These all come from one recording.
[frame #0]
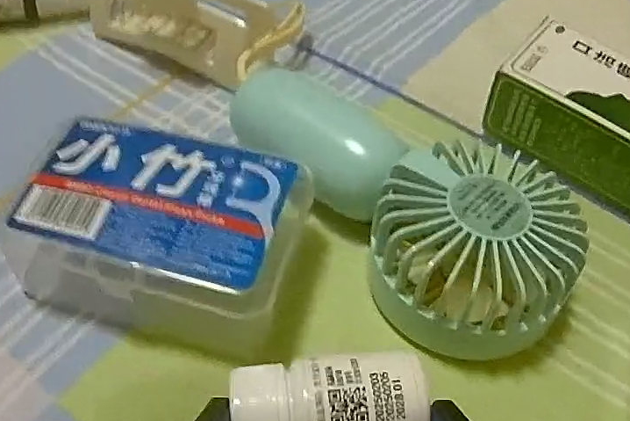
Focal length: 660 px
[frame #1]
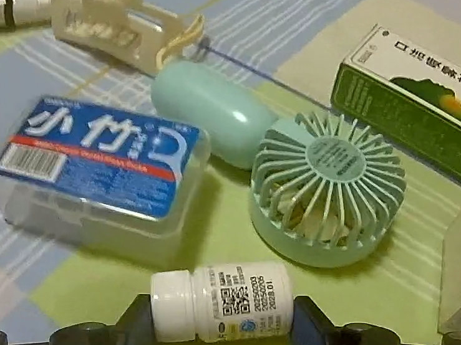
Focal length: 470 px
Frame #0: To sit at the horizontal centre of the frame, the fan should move left.
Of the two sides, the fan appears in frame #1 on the right.
